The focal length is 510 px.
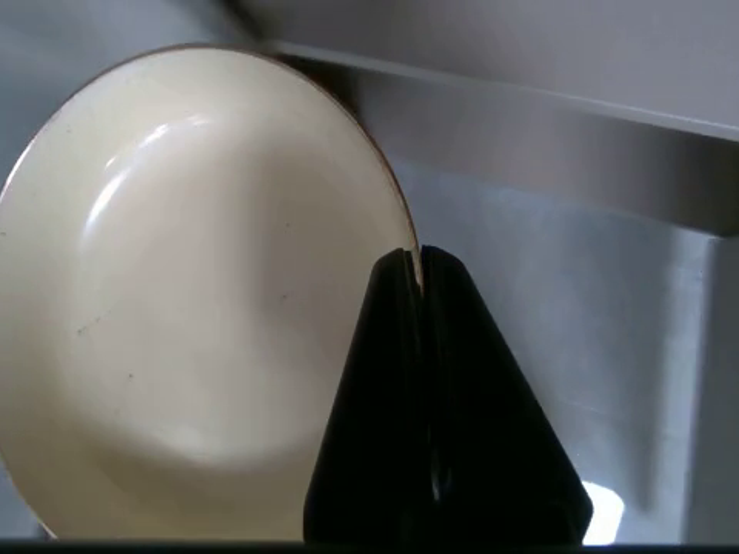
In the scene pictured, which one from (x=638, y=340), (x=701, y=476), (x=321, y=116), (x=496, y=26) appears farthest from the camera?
(x=638, y=340)

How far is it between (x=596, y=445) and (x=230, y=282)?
62.6 centimetres

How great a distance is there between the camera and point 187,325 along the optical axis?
0.185 metres

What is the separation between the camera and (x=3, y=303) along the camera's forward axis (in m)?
0.173

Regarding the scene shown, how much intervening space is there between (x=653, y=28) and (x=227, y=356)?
284 millimetres

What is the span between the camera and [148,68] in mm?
162

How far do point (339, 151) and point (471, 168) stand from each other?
1.515 ft

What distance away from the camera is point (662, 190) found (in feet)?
1.736

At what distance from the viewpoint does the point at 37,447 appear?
0.166 m

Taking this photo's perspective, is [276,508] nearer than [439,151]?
Yes

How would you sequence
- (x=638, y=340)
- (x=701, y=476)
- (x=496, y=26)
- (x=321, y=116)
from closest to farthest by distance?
(x=321, y=116)
(x=496, y=26)
(x=701, y=476)
(x=638, y=340)

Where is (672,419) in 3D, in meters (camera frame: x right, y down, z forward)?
(0.384, 0.181, 0.629)

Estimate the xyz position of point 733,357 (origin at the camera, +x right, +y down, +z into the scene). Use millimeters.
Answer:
(329, 73, 445)

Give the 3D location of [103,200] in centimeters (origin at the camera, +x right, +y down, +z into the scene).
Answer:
(-9.8, -2.8, 18.7)

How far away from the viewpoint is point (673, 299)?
63.0 centimetres

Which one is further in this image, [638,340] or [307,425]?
[638,340]

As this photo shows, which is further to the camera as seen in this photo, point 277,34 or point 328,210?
point 277,34

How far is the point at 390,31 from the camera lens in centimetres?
32.4

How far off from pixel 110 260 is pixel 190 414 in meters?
0.064

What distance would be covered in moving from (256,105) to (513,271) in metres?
0.571

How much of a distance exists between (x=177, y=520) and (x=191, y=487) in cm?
1.1

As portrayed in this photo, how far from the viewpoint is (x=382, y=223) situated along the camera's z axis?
6.03 inches

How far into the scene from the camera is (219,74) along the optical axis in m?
0.162
